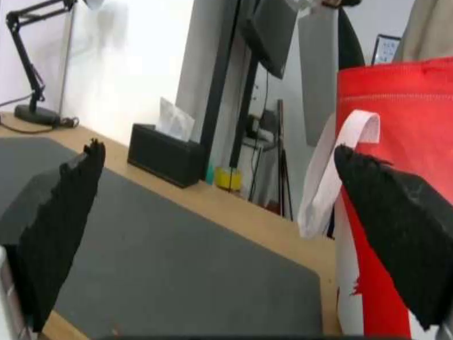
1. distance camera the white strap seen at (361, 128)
Roughly 25.4 centimeters.
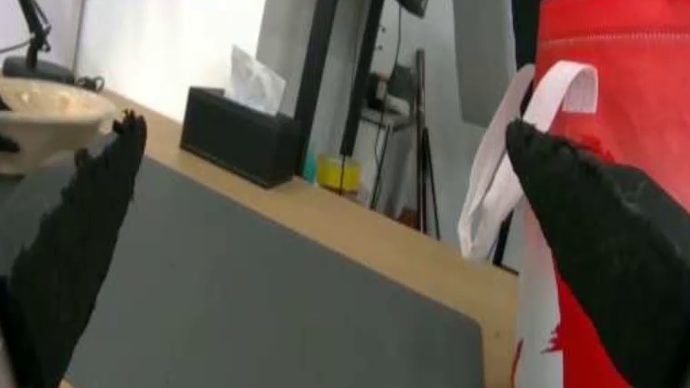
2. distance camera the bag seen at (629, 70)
Roughly 23.2 centimeters.
